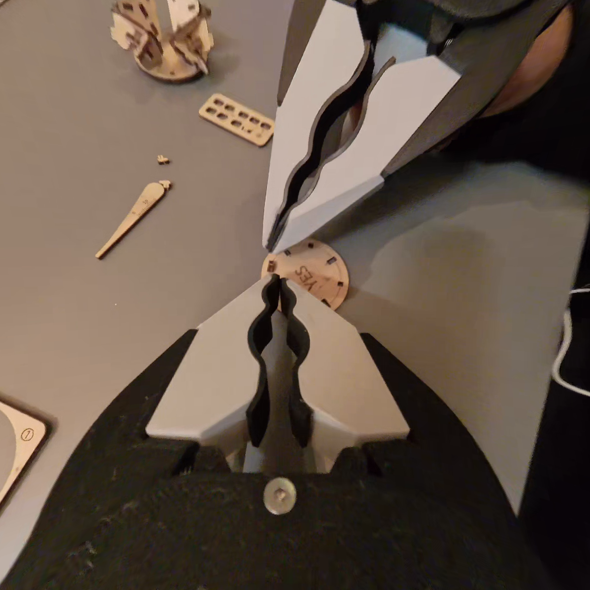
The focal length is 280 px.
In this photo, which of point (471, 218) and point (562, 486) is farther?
point (471, 218)

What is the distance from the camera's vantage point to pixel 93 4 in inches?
8.96

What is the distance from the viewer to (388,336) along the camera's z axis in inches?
6.46

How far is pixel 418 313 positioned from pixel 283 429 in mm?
105

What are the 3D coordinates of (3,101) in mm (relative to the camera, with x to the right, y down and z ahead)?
(-196, -130, 185)

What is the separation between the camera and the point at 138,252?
0.530 ft

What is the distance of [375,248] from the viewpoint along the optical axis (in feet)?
0.603

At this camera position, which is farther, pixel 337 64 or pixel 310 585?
pixel 337 64

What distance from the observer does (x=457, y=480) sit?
56mm

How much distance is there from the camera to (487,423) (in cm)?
15.4

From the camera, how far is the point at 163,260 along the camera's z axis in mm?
162

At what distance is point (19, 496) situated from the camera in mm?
115

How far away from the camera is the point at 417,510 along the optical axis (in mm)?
48

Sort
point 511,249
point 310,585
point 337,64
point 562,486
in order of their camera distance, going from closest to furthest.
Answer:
point 310,585, point 337,64, point 562,486, point 511,249

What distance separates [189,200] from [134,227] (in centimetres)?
3.8

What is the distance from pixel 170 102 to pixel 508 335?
27.8cm

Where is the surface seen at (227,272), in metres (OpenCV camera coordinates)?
(-0.041, -0.013, 0.165)

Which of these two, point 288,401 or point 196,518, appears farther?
point 288,401

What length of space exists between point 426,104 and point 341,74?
3.6cm

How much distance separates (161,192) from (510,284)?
9.15 inches

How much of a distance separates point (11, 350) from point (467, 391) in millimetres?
245

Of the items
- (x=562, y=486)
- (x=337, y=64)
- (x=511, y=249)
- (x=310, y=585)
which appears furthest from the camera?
(x=511, y=249)

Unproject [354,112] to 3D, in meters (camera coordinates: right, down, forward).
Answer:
(0.034, -0.106, 0.169)
